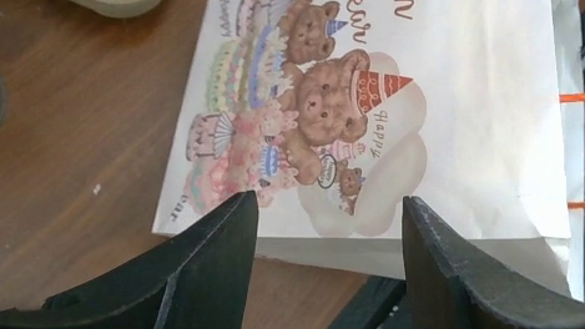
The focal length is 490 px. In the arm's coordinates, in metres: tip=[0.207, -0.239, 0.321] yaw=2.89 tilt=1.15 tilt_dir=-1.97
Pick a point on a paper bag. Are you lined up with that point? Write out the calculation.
Paper bag: pixel (373, 69)
Going straight down, the gripper lands at: (232, 240)
Error right in the image ≈ 0.055 m
Error up in the image ≈ 0.090 m
Image right, in the arm's axes = (cos(yaw), sin(yaw)) = (cos(2.89), sin(2.89)) = (-0.969, 0.249)
Image up, in the arm's axes = (-sin(yaw), cos(yaw)) = (-0.249, -0.969)
Move = error right × image right + error up × image up = 0.055 × (-0.969, 0.249) + 0.090 × (-0.249, -0.969) = (-0.076, -0.074) m
Target = tip + move = (0.207, -0.239) + (-0.076, -0.074) = (0.131, -0.313) m
Length of the move = √((-0.076)² + (-0.074)²) = 0.106 m
Lined up (within 0.02 m)? 0.106 ≥ 0.02, so no
